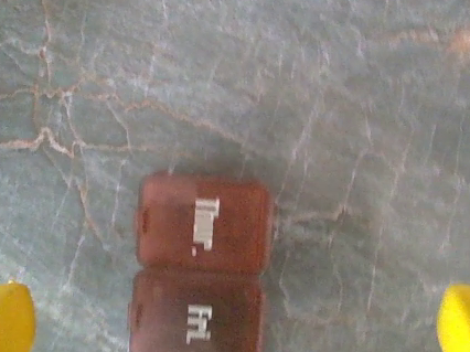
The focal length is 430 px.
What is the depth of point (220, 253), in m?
0.126
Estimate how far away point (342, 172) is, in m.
0.148
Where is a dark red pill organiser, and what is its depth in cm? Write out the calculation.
Location: (202, 226)
Opposite edges: (133, 291), (264, 301)
Apparent size = sqrt((264 - 133)^2 + (301 - 291)^2) = 131 px
Real size: about 3.9 cm
Distance from the camera = focal length * real size / apparent size = 430 * 3.9 / 131 = 12.8 cm
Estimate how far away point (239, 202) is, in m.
0.126
